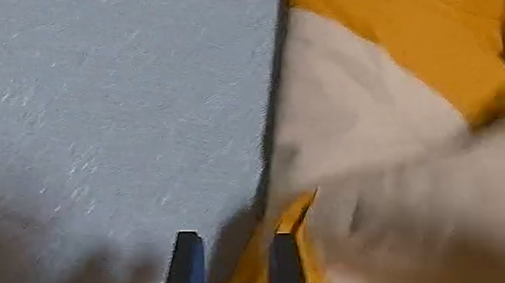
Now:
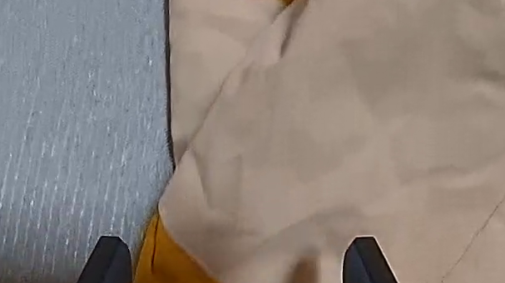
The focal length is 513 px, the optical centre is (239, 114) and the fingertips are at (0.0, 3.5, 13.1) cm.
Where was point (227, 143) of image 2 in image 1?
[337, 165]
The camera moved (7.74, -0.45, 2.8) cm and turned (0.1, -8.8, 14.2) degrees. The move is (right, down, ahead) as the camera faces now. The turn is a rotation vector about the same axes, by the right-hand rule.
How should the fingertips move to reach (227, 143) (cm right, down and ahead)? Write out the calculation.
Match in image 1: (337, 165)
Lens distortion: small
Corrected for the turn = (337, 165) rotated by (-0.1, 8.8, -14.2) degrees = (431, 131)
Shift in x = 431 - 227 = 204 px
Pixels from centre = 431 - 239 = 192 px
Depth = (focal length * move right - pixels from centre * move ahead) / shift = (513 * 7.74 - 192 * 2.8) / 204 = (3970.62 - 537.6) / 204 = 3433.02 / 204 = 16.8 cm
Right of the camera = (x - centre x) * depth / focal length = (227 - 239) * 16.8 / 513 = -0.4 cm
Down from the camera = (y - centre y) * depth / focal length = (143 - 114) * 16.8 / 513 = 0.9 cm
From the fingertips = (right, down, depth) - fingertips = (-0.4, 0.9, 16.8) - (0.0, 3.5, 13.1) = (-0.4, -2.6, 3.7) cm
Between the fingers? no
